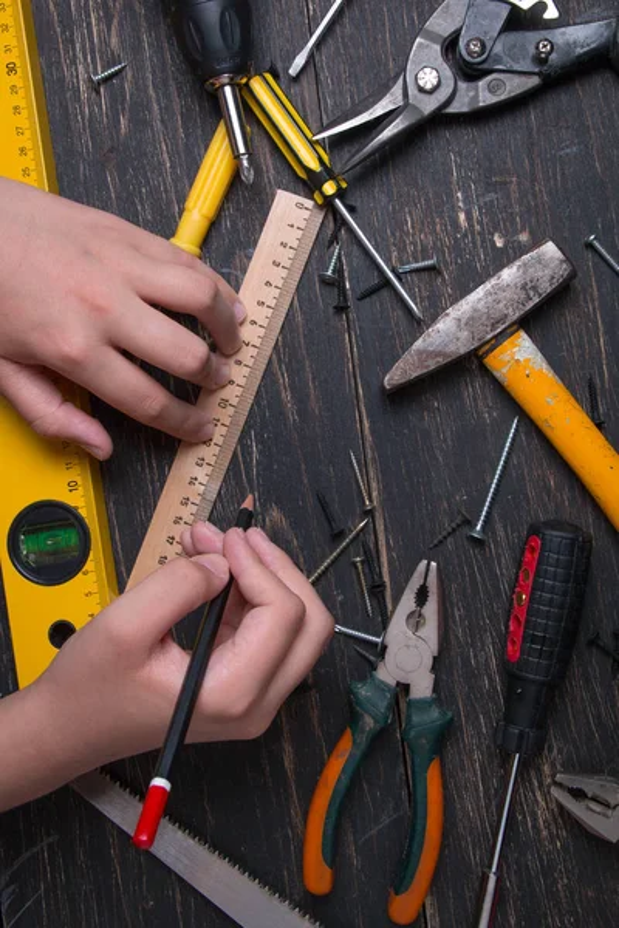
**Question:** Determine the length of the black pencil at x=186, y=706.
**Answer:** Approx. 15.2 centimetres

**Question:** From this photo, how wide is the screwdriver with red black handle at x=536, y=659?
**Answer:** Approx. 2.9 centimetres

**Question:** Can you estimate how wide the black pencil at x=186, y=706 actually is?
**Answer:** Approx. 0.7 centimetres

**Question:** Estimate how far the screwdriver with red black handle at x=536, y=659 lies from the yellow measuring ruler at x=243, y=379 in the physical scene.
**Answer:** Approx. 19.6 centimetres

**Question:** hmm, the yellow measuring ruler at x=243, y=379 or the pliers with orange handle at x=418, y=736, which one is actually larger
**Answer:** The yellow measuring ruler

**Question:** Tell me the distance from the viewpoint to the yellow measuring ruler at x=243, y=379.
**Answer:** Approx. 71.2 centimetres

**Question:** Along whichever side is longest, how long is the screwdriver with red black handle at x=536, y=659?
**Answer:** Approx. 19.1 centimetres

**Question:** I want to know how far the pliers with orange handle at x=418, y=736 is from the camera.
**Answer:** Approx. 68.2 centimetres

